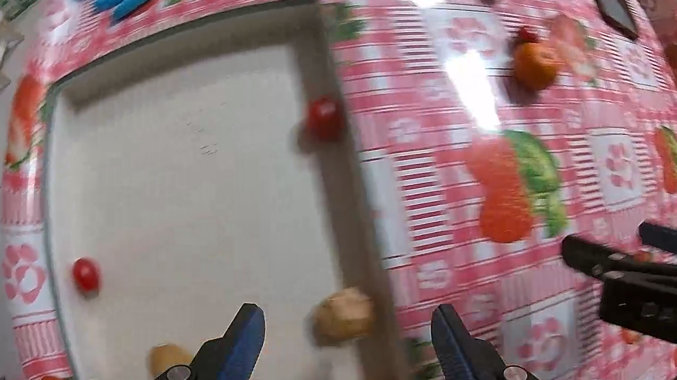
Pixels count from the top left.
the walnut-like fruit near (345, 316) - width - 1.3 in
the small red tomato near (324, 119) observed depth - 7.2 in
